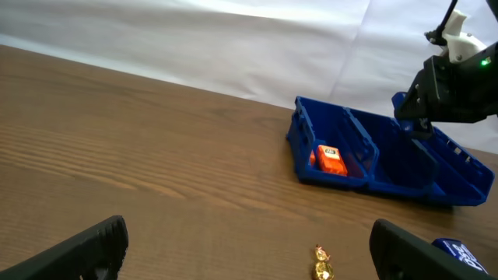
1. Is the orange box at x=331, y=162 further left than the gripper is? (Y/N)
N
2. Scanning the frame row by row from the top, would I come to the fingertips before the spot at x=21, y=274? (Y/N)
Y.
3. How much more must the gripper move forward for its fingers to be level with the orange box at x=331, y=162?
27.8cm from the fingertips.
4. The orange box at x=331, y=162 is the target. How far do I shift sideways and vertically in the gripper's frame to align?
It's 12.0cm to the right and 13.5cm down in the gripper's frame.
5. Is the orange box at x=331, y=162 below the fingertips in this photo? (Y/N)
N.
